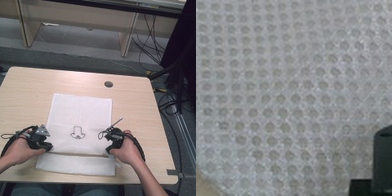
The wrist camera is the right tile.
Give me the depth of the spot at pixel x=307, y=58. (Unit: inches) Roughly 4.5 inches.
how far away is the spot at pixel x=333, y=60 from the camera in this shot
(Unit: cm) Roughly 11.4 centimeters.
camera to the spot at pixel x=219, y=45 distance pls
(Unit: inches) Roughly 4.7 inches.
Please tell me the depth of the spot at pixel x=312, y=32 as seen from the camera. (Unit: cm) Roughly 11.8 centimeters.
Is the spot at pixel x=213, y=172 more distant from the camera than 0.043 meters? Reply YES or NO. YES.
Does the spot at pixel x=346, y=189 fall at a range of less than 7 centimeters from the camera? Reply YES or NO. NO.
